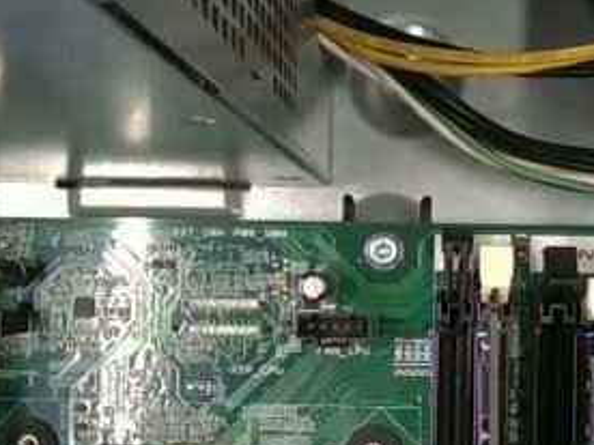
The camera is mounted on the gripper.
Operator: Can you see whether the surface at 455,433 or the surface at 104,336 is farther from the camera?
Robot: The surface at 104,336
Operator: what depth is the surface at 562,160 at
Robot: Approximately 6.9 in
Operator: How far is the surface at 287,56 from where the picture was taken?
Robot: Approximately 5.9 in
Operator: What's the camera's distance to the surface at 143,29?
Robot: Approximately 3.3 in
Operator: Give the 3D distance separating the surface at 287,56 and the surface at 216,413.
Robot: Approximately 3.1 in
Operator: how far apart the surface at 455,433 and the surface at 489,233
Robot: Approximately 1.7 in
